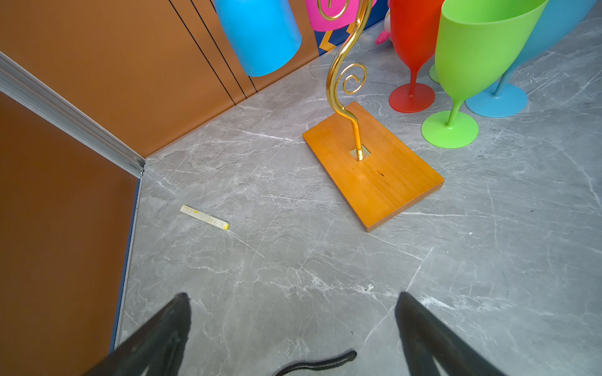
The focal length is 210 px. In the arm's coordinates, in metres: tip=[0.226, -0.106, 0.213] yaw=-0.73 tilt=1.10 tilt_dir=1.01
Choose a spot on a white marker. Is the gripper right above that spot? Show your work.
White marker: at (201, 216)
Going straight down, the gripper lands at: (344, 328)
Offset right in the image ≈ -0.246 m
Offset up in the image ≈ 0.177 m
Image right, in the arm's axes = (cos(yaw), sin(yaw)) = (cos(-0.73), sin(-0.73)) = (0.745, -0.667)
Image up, in the arm's axes = (-sin(yaw), cos(yaw)) = (0.667, 0.745)
Move = offset right × image right + offset up × image up = -0.246 × (0.745, -0.667) + 0.177 × (0.667, 0.745) = (-0.065, 0.296) m
Goal = tip + move = (0.226, -0.106) + (-0.065, 0.296) = (0.161, 0.190) m
Length of the move = √((-0.065)² + 0.296²) = 0.303 m
Lined up (within 0.02 m)? 0.303 ≥ 0.02, so no
